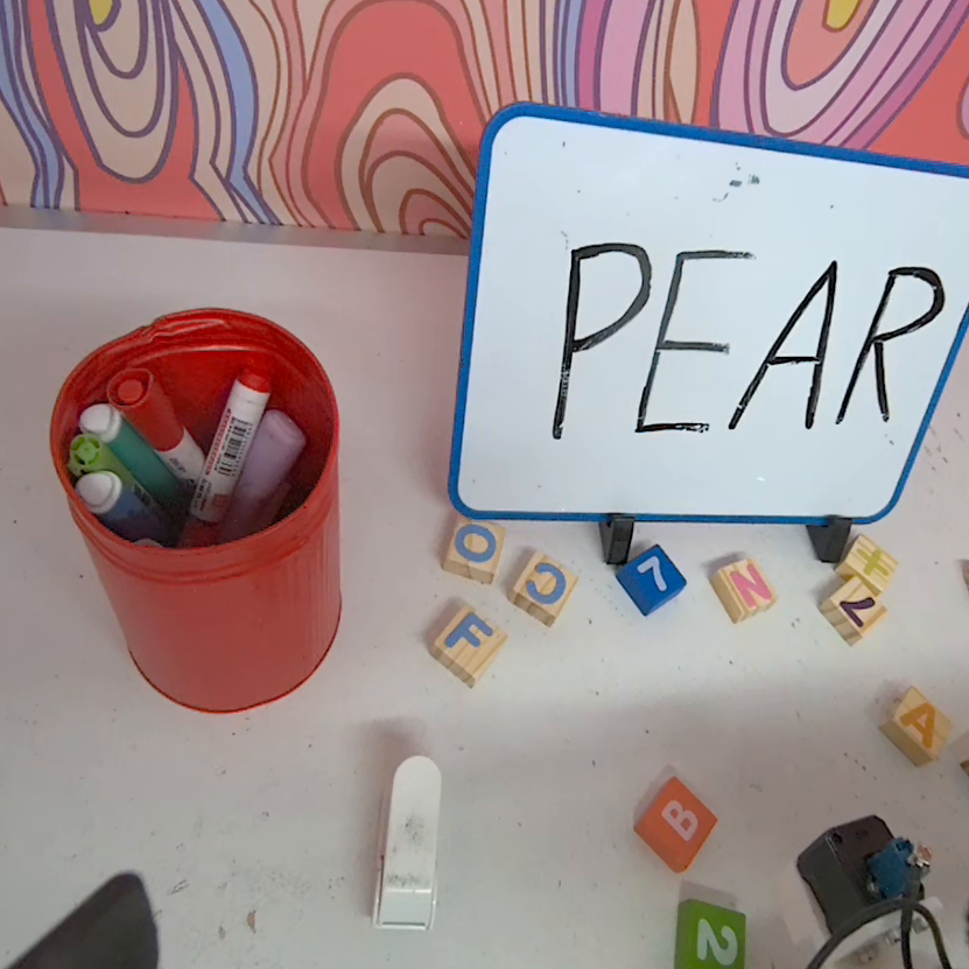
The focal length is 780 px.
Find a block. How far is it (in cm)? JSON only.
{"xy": [710, 929], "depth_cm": 37.1}
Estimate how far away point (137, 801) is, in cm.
35.6
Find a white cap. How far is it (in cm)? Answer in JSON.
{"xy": [97, 486], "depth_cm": 28.6}
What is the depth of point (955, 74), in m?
0.613
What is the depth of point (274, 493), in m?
0.366
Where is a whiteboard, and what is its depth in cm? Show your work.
Pixel: (710, 288)
Endpoints: (699, 518), (753, 138)
Apparent size = √((753 − 699)² + (518 − 138)²) = 384 px
True size ≈ 20.6 cm
Distance from the camera = focal length × true size ÷ apparent size = 780 × 20.6 ÷ 384 = 41.8 cm
